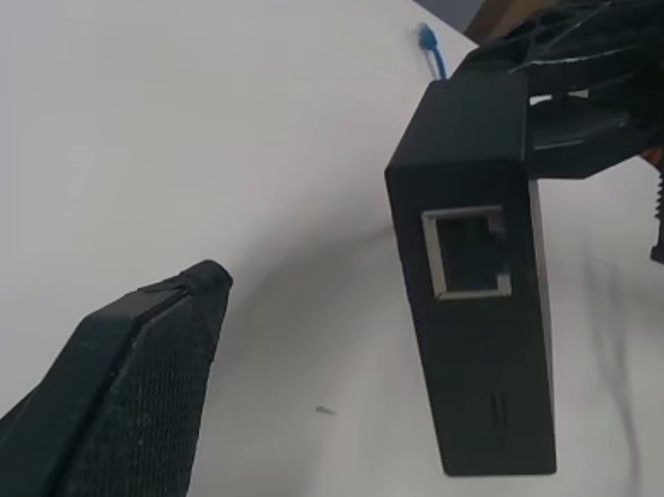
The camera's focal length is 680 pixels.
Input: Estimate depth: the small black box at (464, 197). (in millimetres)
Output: I'd say 94 mm.
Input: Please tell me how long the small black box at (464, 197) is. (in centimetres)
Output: It measures roughly 6.9 cm.
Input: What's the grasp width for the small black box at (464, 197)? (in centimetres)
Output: It measures about 2.0 cm.
